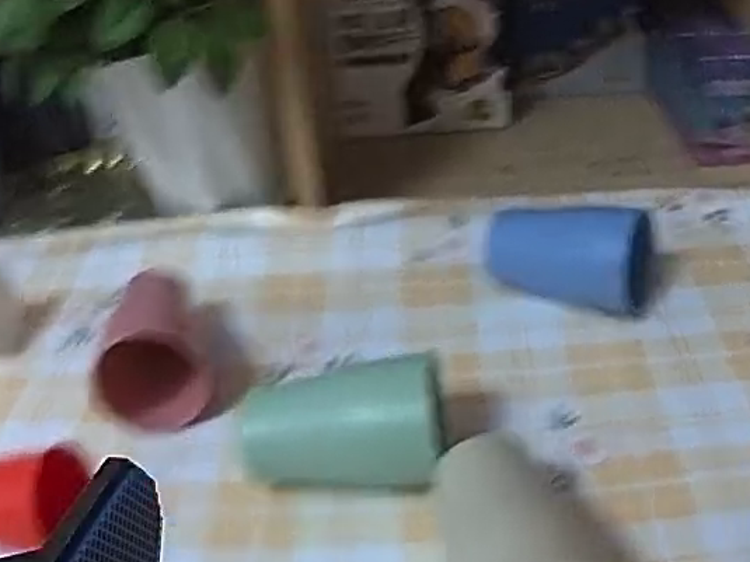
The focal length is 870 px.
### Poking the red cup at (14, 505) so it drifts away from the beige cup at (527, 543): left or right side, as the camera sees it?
right

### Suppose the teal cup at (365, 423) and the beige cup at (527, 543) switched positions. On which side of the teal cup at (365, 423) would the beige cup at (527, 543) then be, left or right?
left

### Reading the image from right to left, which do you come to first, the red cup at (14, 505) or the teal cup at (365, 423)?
the teal cup

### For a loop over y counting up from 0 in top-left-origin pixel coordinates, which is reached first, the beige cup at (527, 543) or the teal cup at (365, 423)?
the teal cup

